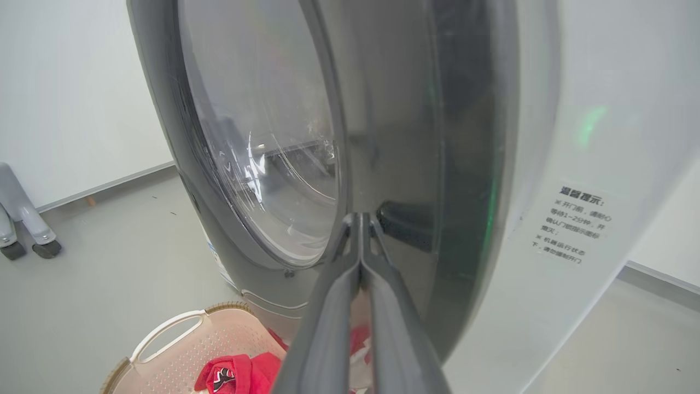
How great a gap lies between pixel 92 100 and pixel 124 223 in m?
0.401

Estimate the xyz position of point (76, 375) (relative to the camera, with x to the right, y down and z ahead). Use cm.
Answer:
(-53.3, 30.6, 48.8)

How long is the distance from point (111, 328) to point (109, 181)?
0.558 m

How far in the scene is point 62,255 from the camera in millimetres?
771

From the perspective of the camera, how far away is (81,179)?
32.97 inches

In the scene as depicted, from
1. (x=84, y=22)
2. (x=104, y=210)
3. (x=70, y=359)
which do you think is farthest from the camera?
(x=104, y=210)

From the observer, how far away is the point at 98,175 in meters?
0.858

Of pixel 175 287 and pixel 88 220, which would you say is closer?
pixel 175 287

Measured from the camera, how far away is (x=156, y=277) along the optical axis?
708 mm

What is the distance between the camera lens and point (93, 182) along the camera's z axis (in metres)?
0.853

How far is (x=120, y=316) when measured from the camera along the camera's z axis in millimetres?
602

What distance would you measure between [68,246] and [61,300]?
0.890 ft

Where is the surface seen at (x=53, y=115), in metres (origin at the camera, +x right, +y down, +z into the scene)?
(-0.829, -0.288, 0.698)

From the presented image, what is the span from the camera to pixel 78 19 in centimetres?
65.1

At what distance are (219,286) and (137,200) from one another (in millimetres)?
706

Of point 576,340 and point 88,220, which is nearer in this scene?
point 576,340

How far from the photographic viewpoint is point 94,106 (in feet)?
2.505

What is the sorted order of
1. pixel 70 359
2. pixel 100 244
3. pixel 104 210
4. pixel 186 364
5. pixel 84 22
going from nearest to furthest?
pixel 186 364 < pixel 70 359 < pixel 84 22 < pixel 100 244 < pixel 104 210

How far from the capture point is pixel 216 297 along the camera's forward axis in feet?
2.129

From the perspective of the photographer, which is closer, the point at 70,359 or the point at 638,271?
the point at 70,359

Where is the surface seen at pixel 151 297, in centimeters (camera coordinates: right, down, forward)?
(-49.2, 19.4, 64.9)

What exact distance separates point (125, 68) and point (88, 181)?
1.278 feet

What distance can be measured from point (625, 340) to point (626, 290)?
0.170 meters
